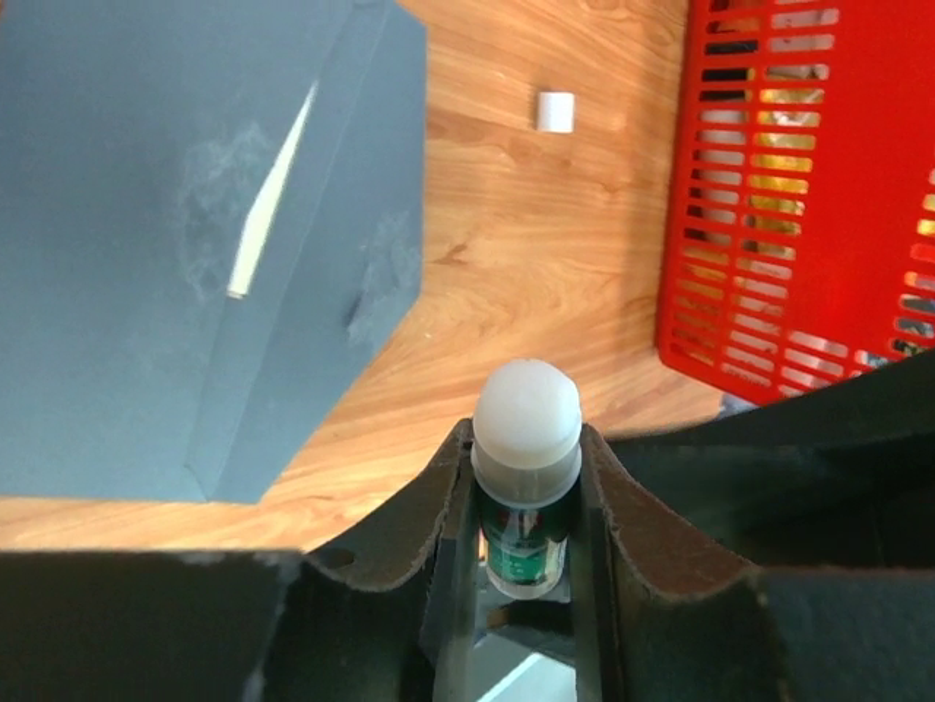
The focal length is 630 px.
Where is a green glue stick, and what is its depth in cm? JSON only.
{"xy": [528, 410], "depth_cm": 9.6}
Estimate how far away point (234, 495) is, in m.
0.260
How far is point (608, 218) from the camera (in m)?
0.454
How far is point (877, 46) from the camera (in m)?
0.391
